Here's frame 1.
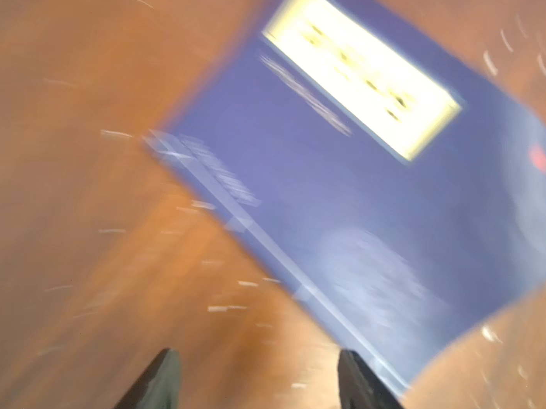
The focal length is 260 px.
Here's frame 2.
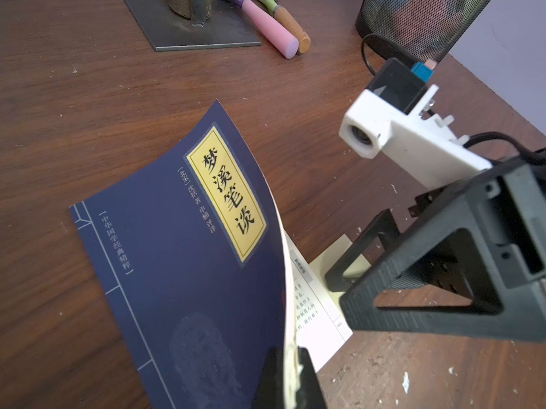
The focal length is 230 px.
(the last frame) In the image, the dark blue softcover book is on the left.
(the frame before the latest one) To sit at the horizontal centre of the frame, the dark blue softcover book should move left.
